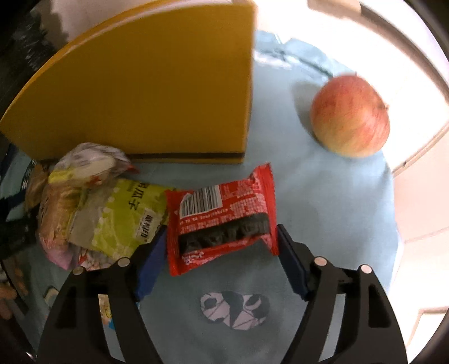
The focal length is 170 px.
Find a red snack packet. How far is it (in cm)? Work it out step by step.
Location: (222, 216)
Endpoints: (167, 230), (276, 208)
Span in pixels = √((276 − 167)² + (230 − 208)²) = 111 px
Physical span ≈ 6.9 cm
Depth = focal length × physical span ÷ span in pixels = 170 × 6.9 ÷ 111 = 10.6 cm
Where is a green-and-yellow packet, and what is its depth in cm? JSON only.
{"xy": [121, 218], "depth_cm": 11.1}
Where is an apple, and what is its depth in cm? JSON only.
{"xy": [351, 115], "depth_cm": 9.3}
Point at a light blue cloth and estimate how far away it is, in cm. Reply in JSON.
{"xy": [323, 196], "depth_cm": 12.6}
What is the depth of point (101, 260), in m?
0.10
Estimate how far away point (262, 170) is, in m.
0.11
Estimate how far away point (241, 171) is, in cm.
13.9
